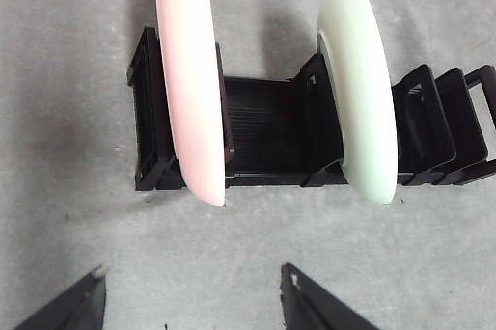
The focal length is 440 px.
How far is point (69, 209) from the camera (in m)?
0.370
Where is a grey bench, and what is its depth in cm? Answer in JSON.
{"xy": [4, 116], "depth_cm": 37.7}
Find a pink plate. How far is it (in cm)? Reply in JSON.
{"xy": [193, 68], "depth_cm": 25.2}
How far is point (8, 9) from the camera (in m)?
0.410
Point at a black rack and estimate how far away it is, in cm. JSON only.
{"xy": [265, 125], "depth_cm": 45.4}
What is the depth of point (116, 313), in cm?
35.7
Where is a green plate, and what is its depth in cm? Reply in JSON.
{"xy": [357, 86], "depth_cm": 31.0}
